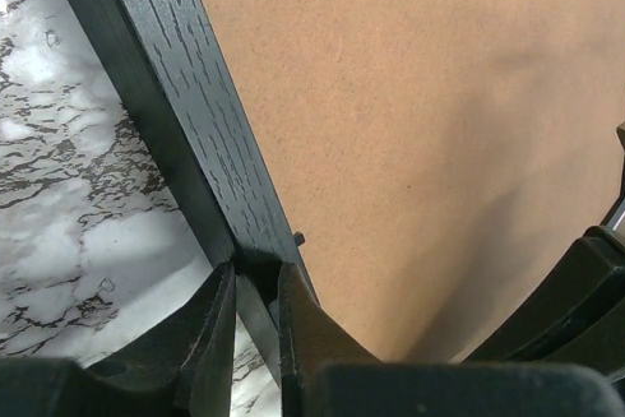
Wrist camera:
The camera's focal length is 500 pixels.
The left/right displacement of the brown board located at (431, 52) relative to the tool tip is 6.4 cm right.
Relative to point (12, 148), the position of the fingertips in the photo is lower.
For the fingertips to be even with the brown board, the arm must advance 8.3 cm.
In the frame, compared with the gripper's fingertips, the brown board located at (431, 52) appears higher.
